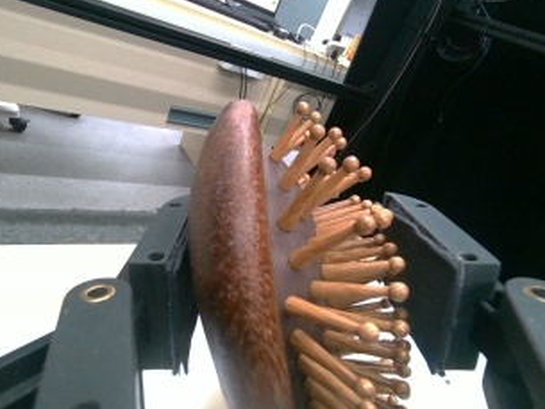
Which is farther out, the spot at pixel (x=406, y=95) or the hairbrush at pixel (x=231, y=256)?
the spot at pixel (x=406, y=95)

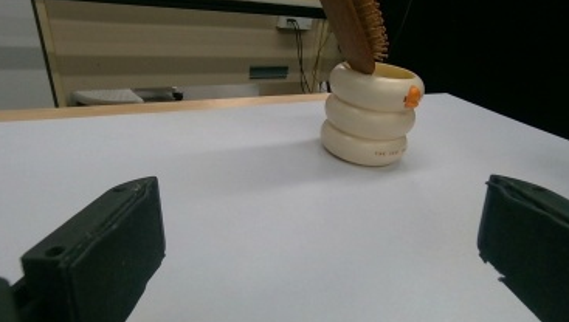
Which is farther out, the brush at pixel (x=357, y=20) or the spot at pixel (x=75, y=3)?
the spot at pixel (x=75, y=3)

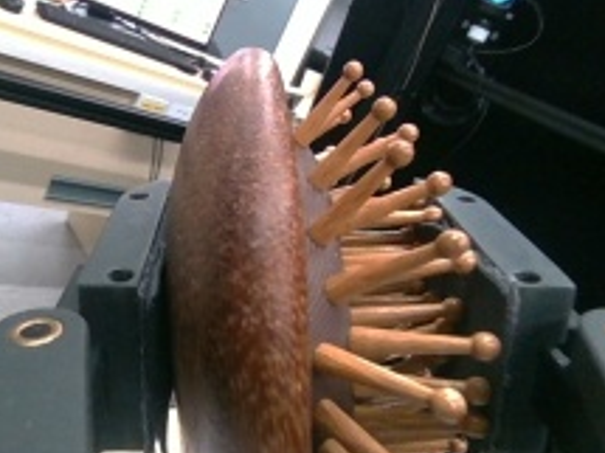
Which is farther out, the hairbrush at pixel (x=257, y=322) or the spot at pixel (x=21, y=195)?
the spot at pixel (x=21, y=195)

